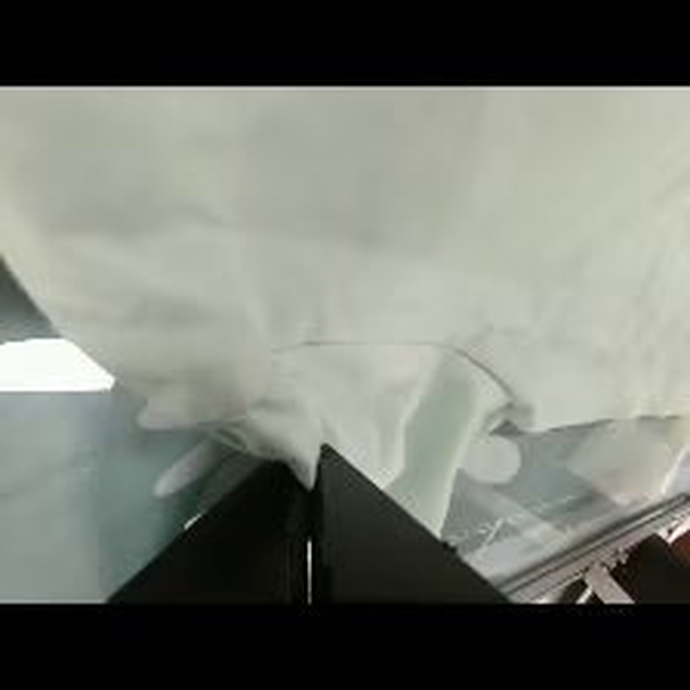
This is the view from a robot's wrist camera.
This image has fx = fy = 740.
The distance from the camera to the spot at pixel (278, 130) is 15.9 centimeters.
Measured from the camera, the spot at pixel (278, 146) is 16.1 centimeters away.
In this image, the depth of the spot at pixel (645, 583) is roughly 59.3 centimeters.
